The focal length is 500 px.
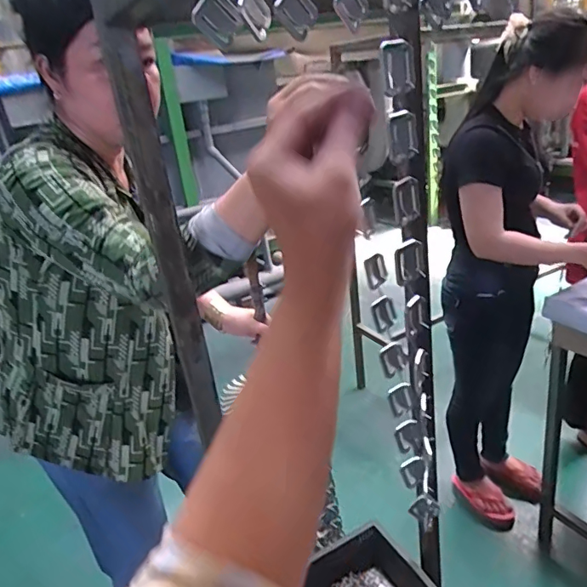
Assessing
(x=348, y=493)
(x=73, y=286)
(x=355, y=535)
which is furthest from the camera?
(x=348, y=493)

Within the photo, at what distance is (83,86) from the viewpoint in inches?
30.45

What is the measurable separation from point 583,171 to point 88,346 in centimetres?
136.2

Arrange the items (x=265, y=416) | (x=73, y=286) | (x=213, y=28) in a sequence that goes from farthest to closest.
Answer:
1. (x=73, y=286)
2. (x=213, y=28)
3. (x=265, y=416)

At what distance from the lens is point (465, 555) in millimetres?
1476

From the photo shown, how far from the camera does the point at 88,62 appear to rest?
0.768 metres

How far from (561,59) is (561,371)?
77.3 cm

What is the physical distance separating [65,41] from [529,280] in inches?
48.67

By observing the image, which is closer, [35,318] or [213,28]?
[213,28]

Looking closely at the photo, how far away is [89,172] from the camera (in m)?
0.748

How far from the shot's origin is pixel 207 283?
64.0 cm

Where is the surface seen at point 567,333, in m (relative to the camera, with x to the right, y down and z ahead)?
(0.696, 0.100, 1.246)

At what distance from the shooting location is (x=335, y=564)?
1.057 meters

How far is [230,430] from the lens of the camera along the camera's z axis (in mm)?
306

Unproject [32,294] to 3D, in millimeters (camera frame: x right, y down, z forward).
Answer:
(-428, 2, 822)

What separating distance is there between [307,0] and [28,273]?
2.089ft

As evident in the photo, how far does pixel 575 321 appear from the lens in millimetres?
1175

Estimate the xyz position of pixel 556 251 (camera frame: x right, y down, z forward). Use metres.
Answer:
(0.616, -0.099, 1.146)

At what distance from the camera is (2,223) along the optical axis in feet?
2.494

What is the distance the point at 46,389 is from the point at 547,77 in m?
1.192

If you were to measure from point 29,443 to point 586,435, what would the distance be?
1.791m

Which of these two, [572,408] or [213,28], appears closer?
[213,28]

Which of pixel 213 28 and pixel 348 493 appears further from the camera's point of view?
pixel 348 493
